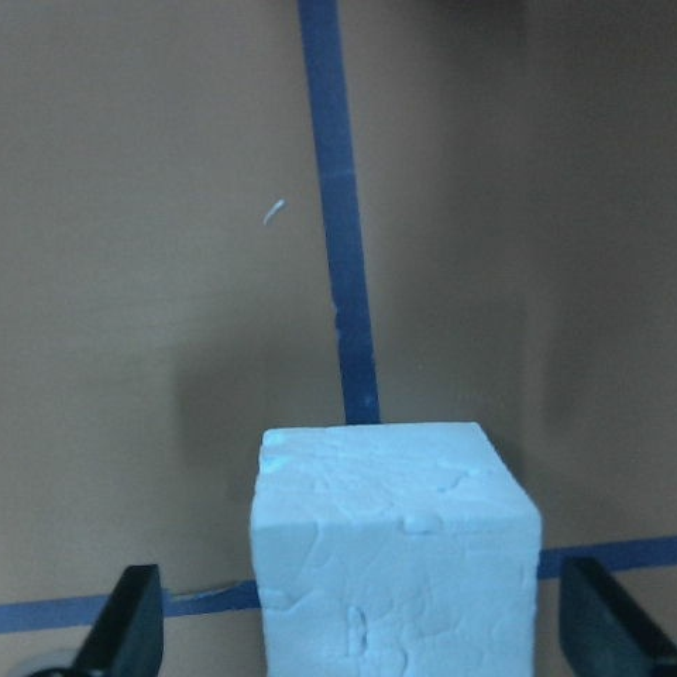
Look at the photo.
* **gripper translation to the block:** Right 0.6 cm, up 2.2 cm and back 2.5 cm
